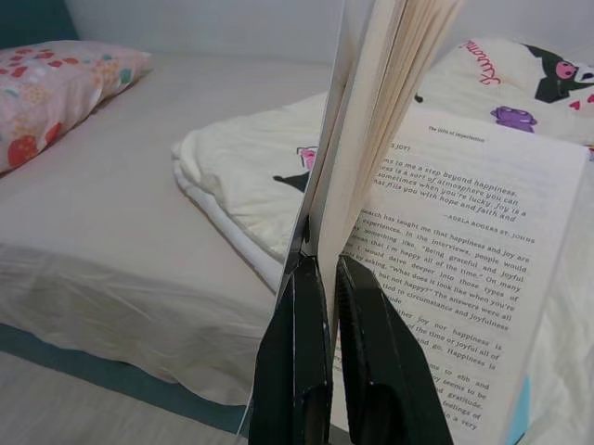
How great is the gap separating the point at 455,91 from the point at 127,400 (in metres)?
0.974

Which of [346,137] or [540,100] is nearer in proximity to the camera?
[346,137]

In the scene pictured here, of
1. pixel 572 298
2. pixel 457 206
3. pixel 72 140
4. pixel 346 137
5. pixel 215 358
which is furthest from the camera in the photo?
pixel 72 140

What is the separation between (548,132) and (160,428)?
3.208 feet

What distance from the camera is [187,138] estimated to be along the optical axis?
1.914ft

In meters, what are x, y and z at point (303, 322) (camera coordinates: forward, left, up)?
(0.075, -0.001, -0.019)

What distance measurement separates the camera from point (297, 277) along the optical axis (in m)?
0.086

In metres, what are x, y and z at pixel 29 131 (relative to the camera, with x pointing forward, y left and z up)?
(0.747, 0.518, 0.183)

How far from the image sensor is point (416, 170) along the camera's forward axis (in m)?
0.144

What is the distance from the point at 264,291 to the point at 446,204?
1.115 feet

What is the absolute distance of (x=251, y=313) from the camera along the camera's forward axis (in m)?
0.448

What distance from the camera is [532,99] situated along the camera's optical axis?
32.76 inches

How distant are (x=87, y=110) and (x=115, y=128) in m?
0.125

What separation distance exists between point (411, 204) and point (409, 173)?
0.012m

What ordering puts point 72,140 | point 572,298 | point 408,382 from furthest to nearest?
point 72,140
point 572,298
point 408,382

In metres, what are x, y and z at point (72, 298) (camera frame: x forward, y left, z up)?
(0.555, 0.321, -0.107)

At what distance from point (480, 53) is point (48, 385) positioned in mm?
1251

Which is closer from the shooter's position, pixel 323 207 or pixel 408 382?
pixel 408 382

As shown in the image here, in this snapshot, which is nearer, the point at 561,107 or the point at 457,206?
the point at 457,206

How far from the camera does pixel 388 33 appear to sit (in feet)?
0.285

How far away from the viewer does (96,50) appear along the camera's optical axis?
95.9 cm

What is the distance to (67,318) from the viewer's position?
1.952 ft

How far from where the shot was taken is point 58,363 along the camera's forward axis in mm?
852
